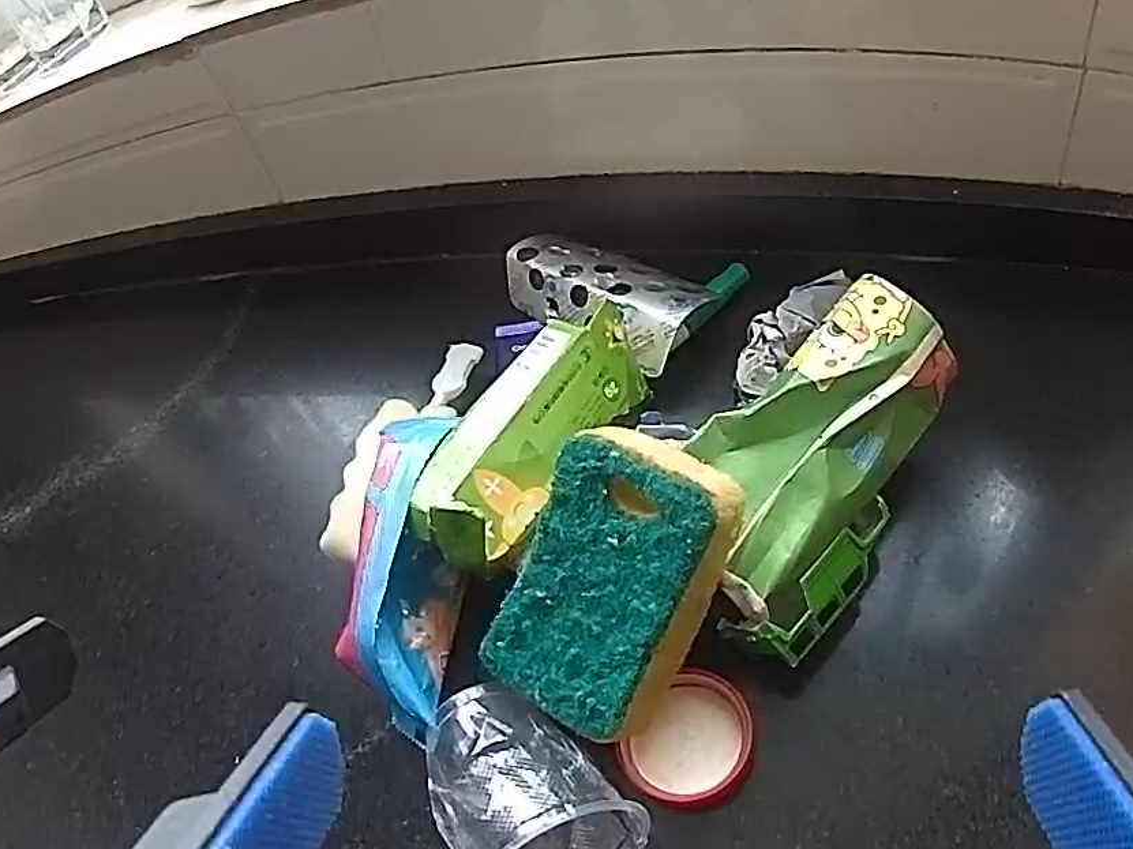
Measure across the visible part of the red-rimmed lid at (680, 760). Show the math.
Physical span: about 5.3 cm
Endpoints: (645, 798), (742, 694)
Span in pixels = sqrt((742 - 645)^2 + (798 - 694)^2) = 142 px
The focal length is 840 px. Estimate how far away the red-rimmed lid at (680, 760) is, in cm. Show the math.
Depth = focal length * physical span / span in pixels = 840 * 5.3 / 142 = 31.4 cm
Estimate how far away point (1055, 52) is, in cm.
31.3
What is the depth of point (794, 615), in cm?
29.5
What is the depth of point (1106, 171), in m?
0.363
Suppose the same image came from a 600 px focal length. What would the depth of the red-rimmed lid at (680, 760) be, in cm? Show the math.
Depth = focal length * physical span / span in pixels = 600 * 5.3 / 142 = 22.4 cm
